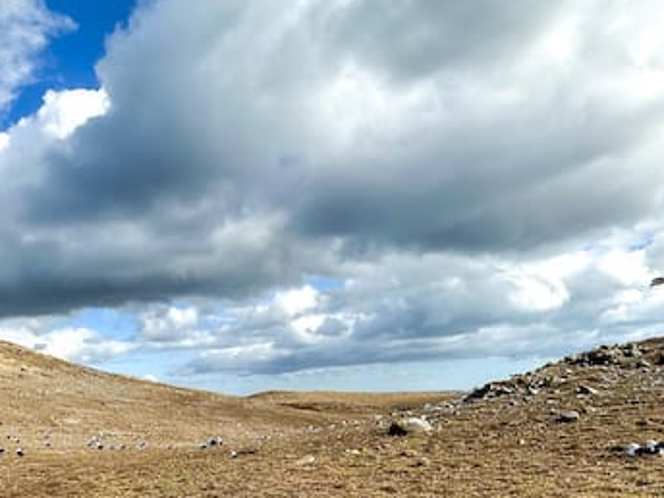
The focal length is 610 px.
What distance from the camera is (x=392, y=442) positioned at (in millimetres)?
20975

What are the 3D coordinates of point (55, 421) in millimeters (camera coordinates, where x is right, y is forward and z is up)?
(-17659, 35839, -11111)

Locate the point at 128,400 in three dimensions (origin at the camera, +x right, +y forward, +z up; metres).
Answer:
(-18.81, 52.82, -14.20)

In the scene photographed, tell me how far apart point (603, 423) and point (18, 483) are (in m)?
18.6

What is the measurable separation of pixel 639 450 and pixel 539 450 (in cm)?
254

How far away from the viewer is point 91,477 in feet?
59.8

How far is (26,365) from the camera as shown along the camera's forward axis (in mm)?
60601

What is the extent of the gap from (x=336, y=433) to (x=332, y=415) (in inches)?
1447

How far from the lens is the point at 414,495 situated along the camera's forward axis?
14241mm

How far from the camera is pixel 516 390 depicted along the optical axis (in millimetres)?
29951

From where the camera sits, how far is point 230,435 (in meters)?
38.1

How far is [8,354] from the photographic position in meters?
63.9

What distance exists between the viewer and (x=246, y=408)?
5863 cm

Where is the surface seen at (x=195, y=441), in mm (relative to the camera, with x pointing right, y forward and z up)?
(-7932, 33193, -11269)

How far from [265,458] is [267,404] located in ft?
160

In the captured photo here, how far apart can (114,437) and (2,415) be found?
9612 mm

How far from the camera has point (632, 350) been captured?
117ft
